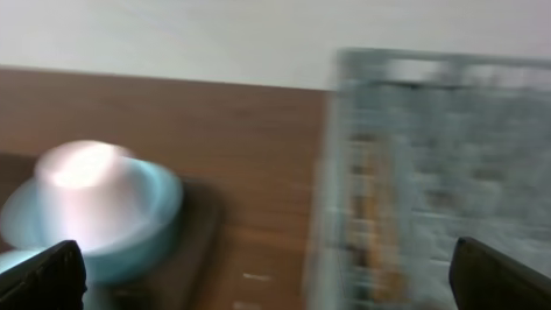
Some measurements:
Depth check: is point 51,183 in front of point 207,71 from the camera's point of view? Format: JSON
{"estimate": true}
How much extra distance from the camera does point 37,60 have compared with point 371,1 (inches)? Format: JSON
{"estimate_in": 5.4}
Point 200,227 — depth (inches)? Format: JSON
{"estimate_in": 13.3}
How far off is point 531,40 from whoever took this picture (inches)? Format: JSON
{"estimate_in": 20.8}
How long would a straight line from point 37,60 to point 51,183 be (inches)? Format: JSON
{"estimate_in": 21.3}
Q: distance between point 531,40 and point 371,1 (inches)? Format: JSON
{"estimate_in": 8.9}
Depth of point 244,40 from the viewer (inches)? Format: JSON
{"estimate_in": 23.2}
Straight-line distance, point 200,227 to point 207,71 (inches)? Format: JSON
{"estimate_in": 14.1}
